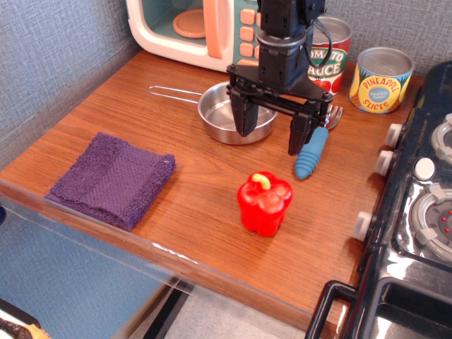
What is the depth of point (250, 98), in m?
0.396
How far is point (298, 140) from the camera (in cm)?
38.0
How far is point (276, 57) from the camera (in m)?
0.345
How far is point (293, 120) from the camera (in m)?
0.369
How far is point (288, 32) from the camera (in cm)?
32.6
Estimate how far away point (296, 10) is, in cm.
32.0
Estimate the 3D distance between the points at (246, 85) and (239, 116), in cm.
2.9
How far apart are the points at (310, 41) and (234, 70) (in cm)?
7.0
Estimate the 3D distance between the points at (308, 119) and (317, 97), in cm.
1.9
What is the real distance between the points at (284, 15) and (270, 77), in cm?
5.5
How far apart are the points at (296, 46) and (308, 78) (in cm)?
3.8
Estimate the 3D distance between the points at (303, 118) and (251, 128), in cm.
7.7
